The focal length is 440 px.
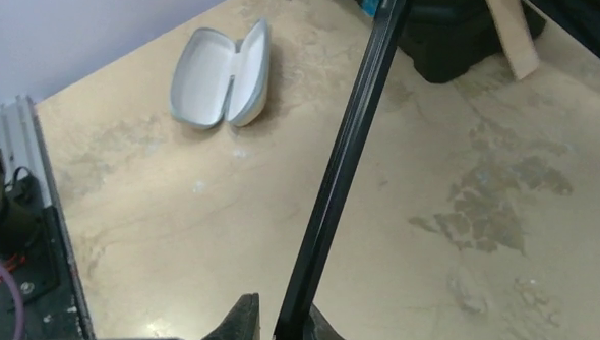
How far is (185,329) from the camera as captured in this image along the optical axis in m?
0.468

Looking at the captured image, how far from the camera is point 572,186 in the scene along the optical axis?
473 millimetres

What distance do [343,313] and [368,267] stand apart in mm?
55

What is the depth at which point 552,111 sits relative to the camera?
1.732 feet

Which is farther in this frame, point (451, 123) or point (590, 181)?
point (451, 123)

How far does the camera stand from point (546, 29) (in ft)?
1.964

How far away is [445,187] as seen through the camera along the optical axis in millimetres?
501

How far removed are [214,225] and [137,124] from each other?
23.2 centimetres

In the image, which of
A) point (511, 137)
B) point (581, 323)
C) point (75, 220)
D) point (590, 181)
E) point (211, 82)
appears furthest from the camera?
point (211, 82)

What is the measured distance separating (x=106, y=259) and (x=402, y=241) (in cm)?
35.8

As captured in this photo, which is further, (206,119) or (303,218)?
(206,119)

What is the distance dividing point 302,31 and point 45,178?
0.445 m

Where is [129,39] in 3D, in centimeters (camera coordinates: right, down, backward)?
(-29.9, -22.8, -76.6)

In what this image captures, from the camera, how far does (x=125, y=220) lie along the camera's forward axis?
564 millimetres

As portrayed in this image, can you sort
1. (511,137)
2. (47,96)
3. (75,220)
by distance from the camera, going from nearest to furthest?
(511,137), (75,220), (47,96)

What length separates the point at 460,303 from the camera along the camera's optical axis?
1.410 ft

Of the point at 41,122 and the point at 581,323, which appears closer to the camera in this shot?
the point at 581,323

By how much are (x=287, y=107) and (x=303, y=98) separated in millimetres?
26

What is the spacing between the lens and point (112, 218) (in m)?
0.571

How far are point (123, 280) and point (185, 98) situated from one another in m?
0.259

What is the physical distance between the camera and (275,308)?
0.461 m

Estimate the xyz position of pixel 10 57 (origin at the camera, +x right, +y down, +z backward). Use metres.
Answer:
(-0.463, -0.180, -0.688)

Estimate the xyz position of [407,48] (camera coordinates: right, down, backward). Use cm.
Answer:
(14.2, -16.1, -59.4)
